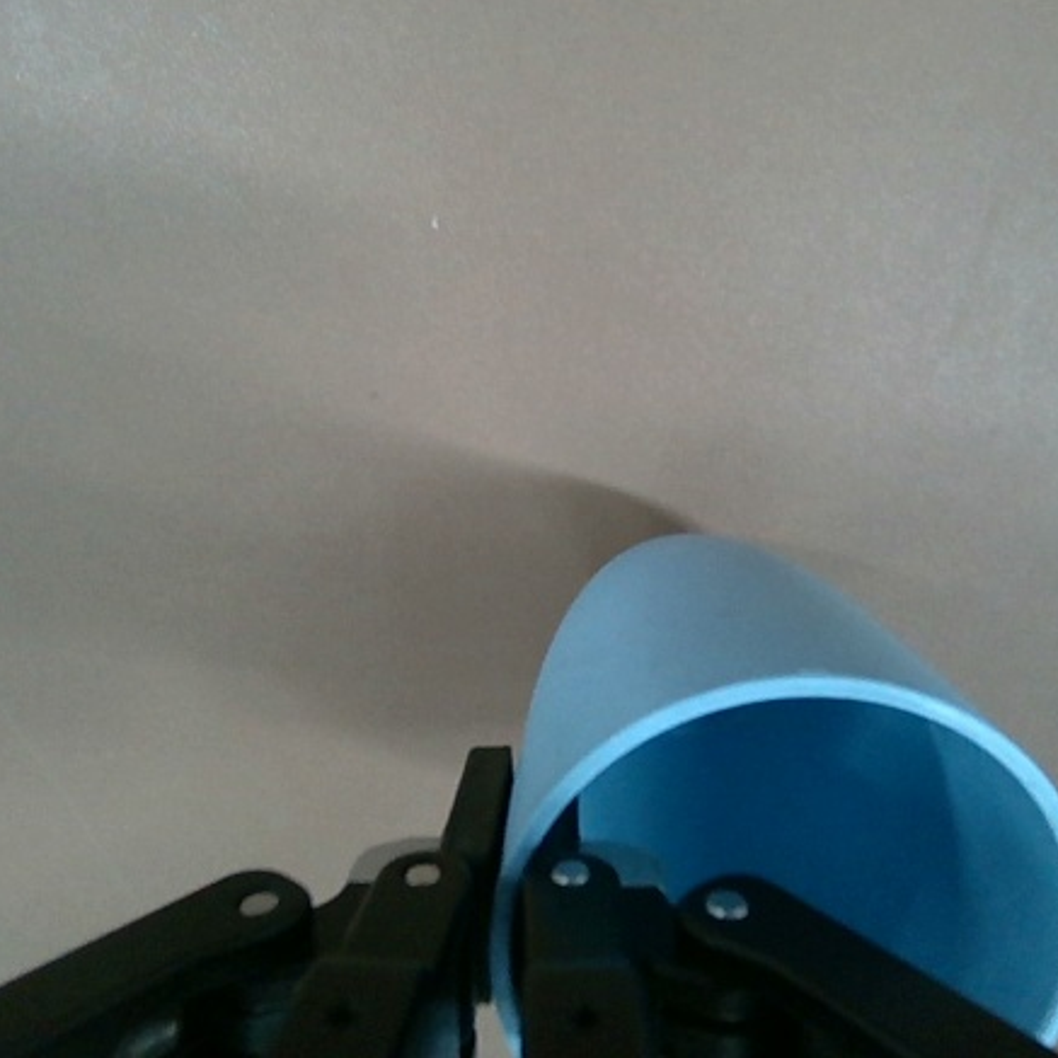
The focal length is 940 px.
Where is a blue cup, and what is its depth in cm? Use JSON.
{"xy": [897, 797], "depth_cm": 17.4}
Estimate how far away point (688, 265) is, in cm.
21.6
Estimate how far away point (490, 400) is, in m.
0.221
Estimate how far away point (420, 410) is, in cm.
22.1
